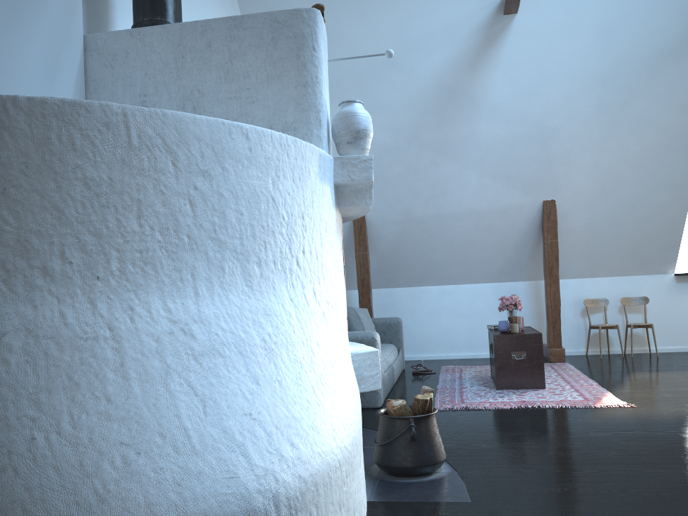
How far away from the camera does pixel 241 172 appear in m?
2.24

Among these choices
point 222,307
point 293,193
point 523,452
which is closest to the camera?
point 222,307

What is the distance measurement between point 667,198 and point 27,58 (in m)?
6.56

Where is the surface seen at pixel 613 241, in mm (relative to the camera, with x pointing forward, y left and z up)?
(7377, -3208, 200)

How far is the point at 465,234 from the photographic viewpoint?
24.7 feet

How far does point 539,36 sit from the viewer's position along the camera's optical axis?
6.00m

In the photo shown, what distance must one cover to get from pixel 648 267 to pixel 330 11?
15.9ft

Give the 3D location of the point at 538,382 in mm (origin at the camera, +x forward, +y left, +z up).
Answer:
(5484, -1722, -1098)

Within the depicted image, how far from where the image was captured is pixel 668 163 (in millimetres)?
6693

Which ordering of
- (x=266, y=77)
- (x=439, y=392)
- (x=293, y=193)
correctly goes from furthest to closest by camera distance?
1. (x=439, y=392)
2. (x=266, y=77)
3. (x=293, y=193)

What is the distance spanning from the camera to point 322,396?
2231mm

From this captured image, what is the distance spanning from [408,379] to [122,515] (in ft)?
16.8

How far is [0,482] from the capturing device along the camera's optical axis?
5.08 ft

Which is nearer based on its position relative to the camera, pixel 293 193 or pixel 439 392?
pixel 293 193

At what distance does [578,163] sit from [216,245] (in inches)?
222

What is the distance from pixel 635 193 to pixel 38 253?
663 centimetres

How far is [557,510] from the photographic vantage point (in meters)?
2.59

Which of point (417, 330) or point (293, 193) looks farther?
point (417, 330)

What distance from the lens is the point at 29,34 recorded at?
271 centimetres

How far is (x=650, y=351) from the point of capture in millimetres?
7482

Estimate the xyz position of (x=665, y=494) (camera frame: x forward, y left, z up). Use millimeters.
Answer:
(2710, -1409, -1036)

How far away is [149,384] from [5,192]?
699 millimetres

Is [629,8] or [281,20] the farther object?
[629,8]
